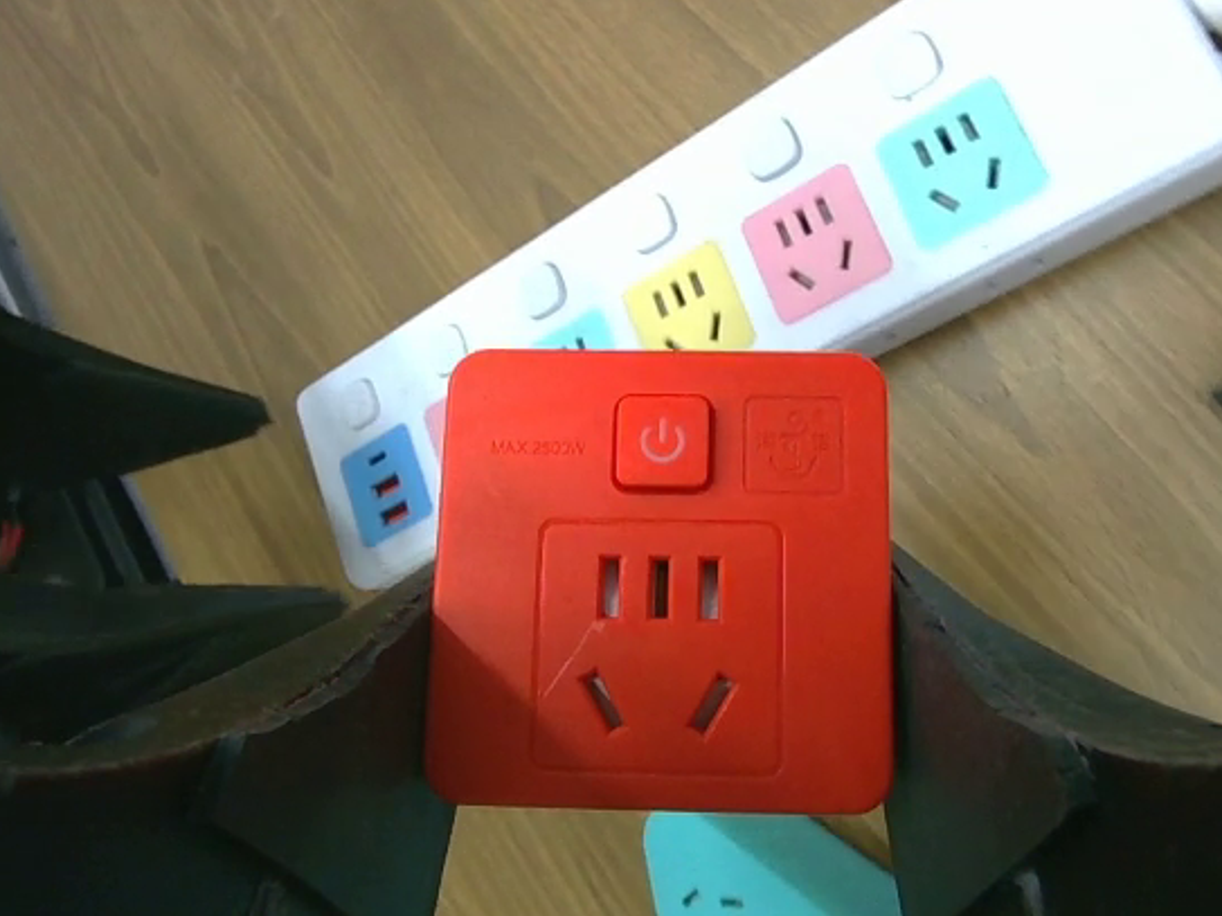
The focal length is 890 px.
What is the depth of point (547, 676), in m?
0.111
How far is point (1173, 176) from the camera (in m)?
0.203
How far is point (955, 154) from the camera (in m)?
0.224
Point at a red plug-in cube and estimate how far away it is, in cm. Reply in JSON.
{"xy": [662, 563], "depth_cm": 11.4}
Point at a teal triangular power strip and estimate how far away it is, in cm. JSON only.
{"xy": [761, 899], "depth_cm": 23.2}
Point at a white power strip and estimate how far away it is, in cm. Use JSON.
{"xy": [1043, 100], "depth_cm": 21.5}
